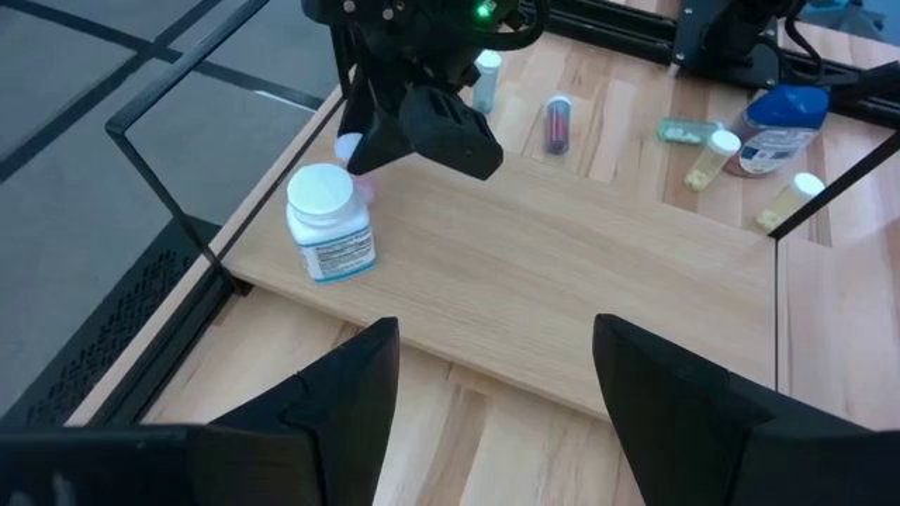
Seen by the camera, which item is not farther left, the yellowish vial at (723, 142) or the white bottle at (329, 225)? The yellowish vial
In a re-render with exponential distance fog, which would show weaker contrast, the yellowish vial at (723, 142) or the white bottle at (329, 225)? The yellowish vial
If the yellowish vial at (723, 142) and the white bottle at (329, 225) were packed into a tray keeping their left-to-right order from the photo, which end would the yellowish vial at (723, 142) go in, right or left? Right
